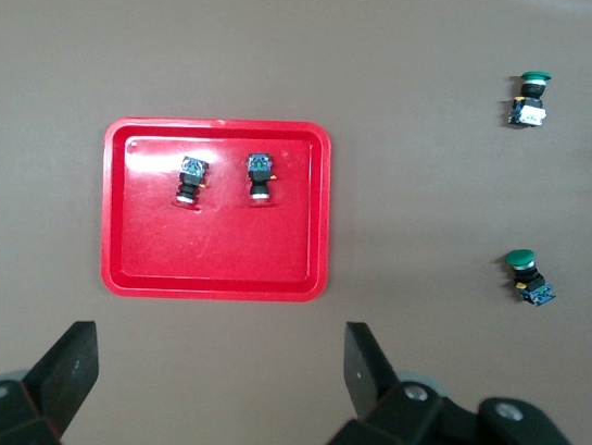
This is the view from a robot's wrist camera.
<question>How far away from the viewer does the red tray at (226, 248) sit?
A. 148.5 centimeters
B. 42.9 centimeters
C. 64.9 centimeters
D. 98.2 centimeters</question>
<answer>C</answer>
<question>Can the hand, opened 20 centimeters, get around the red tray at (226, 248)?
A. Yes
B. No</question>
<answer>B</answer>
